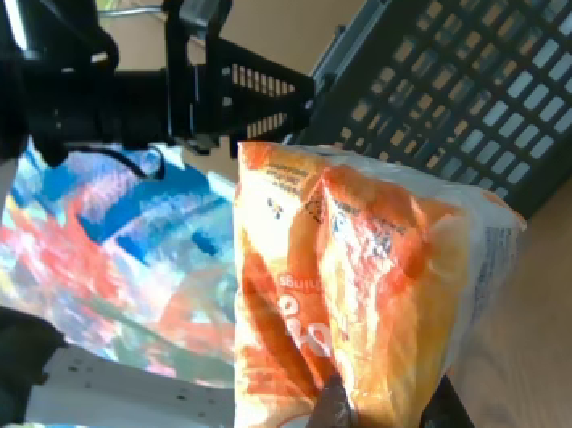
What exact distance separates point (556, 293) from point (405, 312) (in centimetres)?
45.2

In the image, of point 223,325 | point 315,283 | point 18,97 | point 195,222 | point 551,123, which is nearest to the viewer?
point 315,283

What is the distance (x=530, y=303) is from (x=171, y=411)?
369 mm

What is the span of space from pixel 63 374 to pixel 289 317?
0.487m

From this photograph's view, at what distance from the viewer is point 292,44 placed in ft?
3.016

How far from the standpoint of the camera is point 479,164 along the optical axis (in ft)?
1.727

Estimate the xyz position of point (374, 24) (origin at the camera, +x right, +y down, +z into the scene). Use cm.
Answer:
(7.9, -16.7, 45.6)

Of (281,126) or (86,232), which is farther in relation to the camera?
(86,232)

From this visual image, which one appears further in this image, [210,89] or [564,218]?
[564,218]

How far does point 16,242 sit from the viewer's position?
1184 millimetres

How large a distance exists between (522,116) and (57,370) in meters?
0.513

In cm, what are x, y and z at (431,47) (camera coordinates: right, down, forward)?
(13.4, -15.4, 47.0)

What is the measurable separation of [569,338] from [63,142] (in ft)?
1.429

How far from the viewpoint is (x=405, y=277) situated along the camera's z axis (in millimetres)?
75

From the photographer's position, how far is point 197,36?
40.7cm

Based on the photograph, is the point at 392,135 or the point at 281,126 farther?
the point at 392,135

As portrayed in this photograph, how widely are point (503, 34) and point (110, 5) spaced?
0.706 metres

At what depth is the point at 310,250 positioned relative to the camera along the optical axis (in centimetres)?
9.6

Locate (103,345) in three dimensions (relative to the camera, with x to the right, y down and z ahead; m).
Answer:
(-0.417, 0.308, 1.296)

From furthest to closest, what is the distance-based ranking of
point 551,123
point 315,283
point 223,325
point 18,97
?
1. point 223,325
2. point 551,123
3. point 18,97
4. point 315,283

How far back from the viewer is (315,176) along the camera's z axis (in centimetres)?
9.3

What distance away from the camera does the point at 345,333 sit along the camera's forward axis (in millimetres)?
85

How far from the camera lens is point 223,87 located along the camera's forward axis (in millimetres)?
375
